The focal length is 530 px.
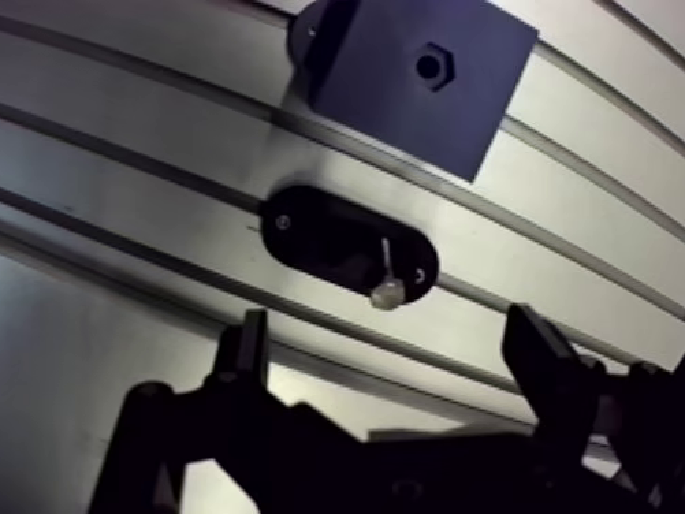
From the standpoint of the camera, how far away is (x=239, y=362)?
133mm

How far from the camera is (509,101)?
0.21 meters

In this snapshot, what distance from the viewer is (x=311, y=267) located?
285 mm

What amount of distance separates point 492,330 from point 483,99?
0.17 meters

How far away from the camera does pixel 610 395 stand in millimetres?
125

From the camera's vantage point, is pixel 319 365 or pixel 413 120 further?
pixel 319 365

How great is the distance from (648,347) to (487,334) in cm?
14.3

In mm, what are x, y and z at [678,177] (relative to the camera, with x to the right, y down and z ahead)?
(230, -54, 300)

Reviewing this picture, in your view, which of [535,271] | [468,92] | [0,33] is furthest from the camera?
[535,271]

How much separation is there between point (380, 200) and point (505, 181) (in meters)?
0.07

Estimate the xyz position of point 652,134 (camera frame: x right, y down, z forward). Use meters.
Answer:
(0.202, -0.078, 0.289)

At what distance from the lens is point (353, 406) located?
0.32m

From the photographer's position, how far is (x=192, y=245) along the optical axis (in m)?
0.29

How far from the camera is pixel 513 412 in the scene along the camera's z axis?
35.1cm

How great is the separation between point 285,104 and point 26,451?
30.3cm

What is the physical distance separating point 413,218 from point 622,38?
17.5cm

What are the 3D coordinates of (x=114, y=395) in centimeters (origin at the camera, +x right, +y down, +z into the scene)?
(-14.4, 8.9, 30.2)

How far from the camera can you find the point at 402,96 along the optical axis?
20.3 cm

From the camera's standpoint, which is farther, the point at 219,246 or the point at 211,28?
the point at 219,246

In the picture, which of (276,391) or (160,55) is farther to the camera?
(276,391)

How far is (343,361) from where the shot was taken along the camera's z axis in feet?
1.06

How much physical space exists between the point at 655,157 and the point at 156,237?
0.32 m

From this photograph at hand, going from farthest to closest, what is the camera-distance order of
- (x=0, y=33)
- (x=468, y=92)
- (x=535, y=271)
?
1. (x=535, y=271)
2. (x=0, y=33)
3. (x=468, y=92)
